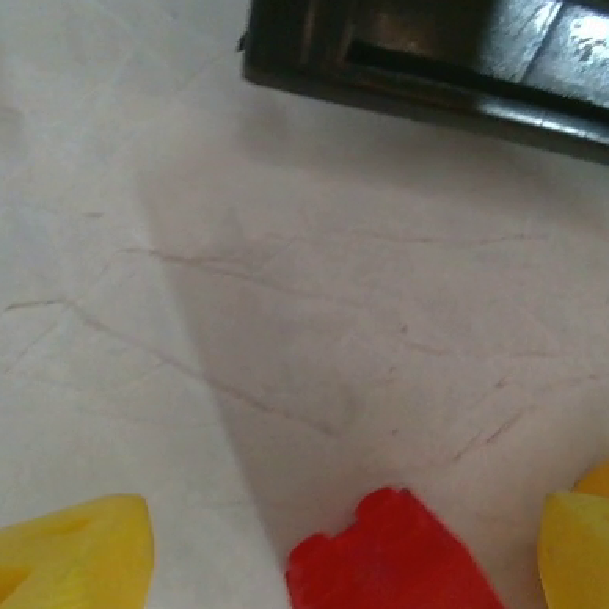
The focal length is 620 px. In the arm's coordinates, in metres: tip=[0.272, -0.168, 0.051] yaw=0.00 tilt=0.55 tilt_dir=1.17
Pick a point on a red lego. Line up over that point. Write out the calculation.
Red lego: at (388, 589)
Where the gripper would land: (304, 472)
Offset right in the image ≈ 0.008 m
Offset up in the image ≈ -0.013 m
Image right, in the arm's axes = (cos(yaw), sin(yaw)) = (cos(0.00), sin(0.00)) = (1.000, 0.000)
Image up, in the arm's axes = (-sin(yaw), cos(yaw)) = (0.000, 1.000)
Move = offset right × image right + offset up × image up = 0.008 × (1.000, 0.000) + (-0.013) × (0.000, 1.000) = (0.008, -0.013) m
New position = tip + move = (0.272, -0.168) + (0.008, -0.013) = (0.280, -0.181) m
Length of the move = √(0.008² + (-0.013)²) = 0.015 m
Lined up to begin with (within 0.02 m)? 0.015 < 0.02, so yes
